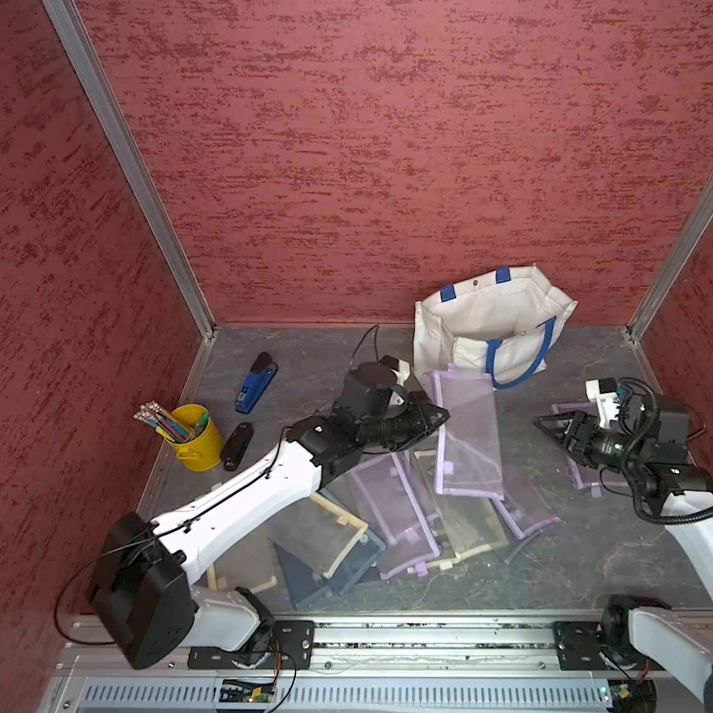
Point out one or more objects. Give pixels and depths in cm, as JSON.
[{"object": "dark blue mesh pouch", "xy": [306, 587], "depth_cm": 81.0}, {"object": "beige trim mesh pouch", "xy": [331, 533], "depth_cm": 84.8}]
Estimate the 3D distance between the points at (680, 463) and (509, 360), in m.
0.428
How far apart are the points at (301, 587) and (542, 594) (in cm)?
43.4
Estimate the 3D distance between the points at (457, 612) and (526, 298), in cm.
70.2
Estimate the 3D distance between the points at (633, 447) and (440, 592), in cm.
42.6
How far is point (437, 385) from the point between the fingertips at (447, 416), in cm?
5.9
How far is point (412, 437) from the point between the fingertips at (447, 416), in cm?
10.3
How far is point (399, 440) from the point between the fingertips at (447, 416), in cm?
12.0
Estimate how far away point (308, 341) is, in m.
1.201
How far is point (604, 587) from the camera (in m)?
0.821
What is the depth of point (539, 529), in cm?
87.2
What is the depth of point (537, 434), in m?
1.029
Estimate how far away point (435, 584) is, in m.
0.822
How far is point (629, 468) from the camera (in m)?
0.634
